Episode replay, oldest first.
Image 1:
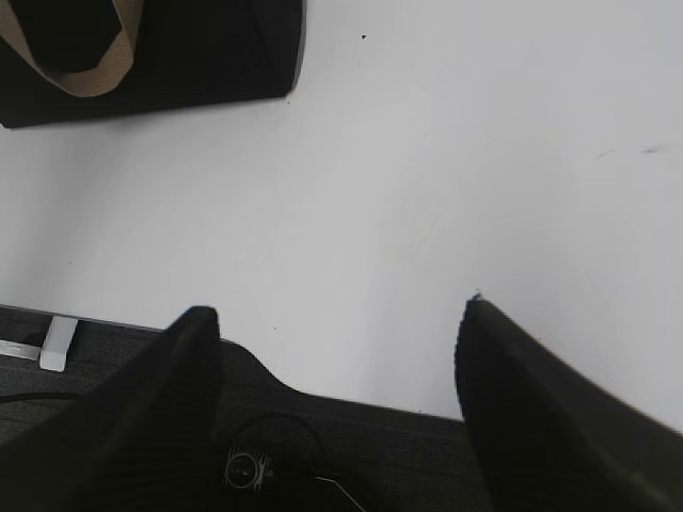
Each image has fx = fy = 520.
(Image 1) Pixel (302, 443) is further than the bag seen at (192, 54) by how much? By about 74.0 centimeters.
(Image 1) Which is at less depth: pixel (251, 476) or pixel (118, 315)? Pixel (118, 315) is closer to the camera.
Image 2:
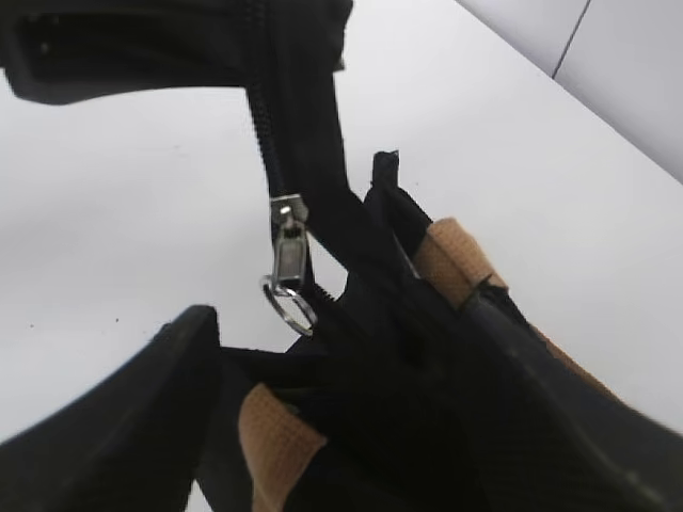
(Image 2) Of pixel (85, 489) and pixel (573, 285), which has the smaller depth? It's pixel (85, 489).
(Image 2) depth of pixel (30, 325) Approximately 36.3 centimeters.
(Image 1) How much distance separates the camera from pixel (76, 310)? Around 36.7 centimeters.
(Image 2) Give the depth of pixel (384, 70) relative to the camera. About 51.3 centimeters.
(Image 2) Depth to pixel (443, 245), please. I'd say 18.9 centimeters.
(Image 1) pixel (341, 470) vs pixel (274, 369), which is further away Pixel (341, 470) is deeper.
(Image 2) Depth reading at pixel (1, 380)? Roughly 34.2 centimeters from the viewpoint.
